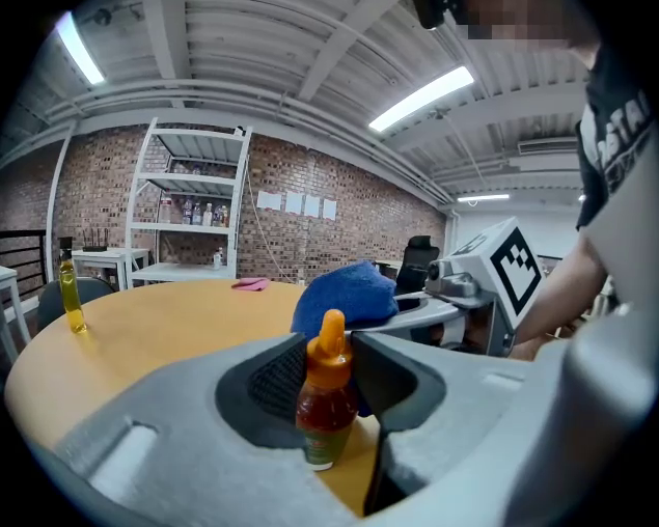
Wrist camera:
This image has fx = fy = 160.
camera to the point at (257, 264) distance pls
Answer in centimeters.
~191.8 centimeters.

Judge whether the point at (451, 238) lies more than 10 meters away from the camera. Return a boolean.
False

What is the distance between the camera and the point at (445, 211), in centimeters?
~411.7 centimeters.

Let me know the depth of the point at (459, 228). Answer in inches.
~162.8 inches.

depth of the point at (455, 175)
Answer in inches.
~108.1 inches.

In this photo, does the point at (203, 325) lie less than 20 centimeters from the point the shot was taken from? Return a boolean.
False

